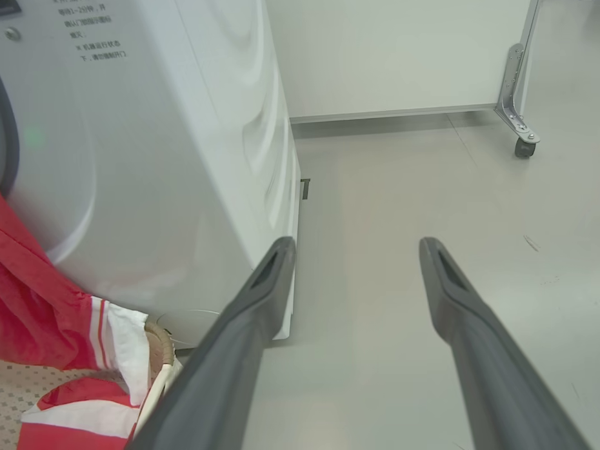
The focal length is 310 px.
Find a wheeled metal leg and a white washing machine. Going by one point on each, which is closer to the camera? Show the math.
Wheeled metal leg: pixel (506, 109), depth ~ 89.9 cm
White washing machine: pixel (116, 78), depth ~ 21.0 cm
Depths: 21.0 < 89.9
Closer to the camera: white washing machine
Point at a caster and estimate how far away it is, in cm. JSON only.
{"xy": [523, 151], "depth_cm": 81.6}
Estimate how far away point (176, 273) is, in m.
0.36
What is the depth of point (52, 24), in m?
0.18
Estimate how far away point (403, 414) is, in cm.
43.2
